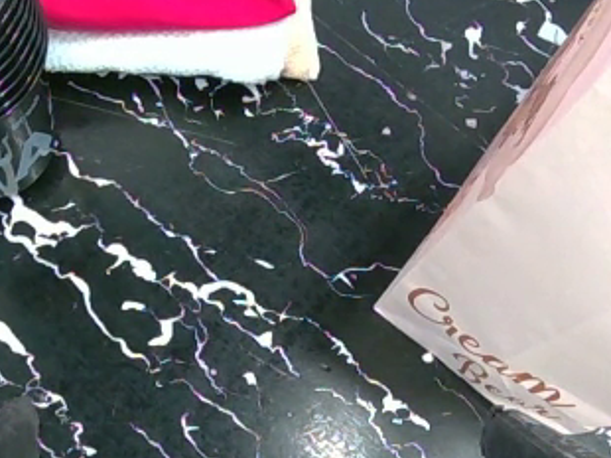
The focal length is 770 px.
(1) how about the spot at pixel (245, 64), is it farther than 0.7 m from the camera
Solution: no
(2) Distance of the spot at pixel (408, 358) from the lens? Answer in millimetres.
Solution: The spot at pixel (408, 358) sits about 386 mm away.
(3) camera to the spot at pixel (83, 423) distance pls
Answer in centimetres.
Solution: It's roughly 35.3 cm from the lens.
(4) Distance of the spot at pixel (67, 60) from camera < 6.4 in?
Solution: no
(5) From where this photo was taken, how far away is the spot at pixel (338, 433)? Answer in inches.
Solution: I'd estimate 14.5 in.
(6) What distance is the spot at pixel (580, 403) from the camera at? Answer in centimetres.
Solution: It's about 32.1 cm away.
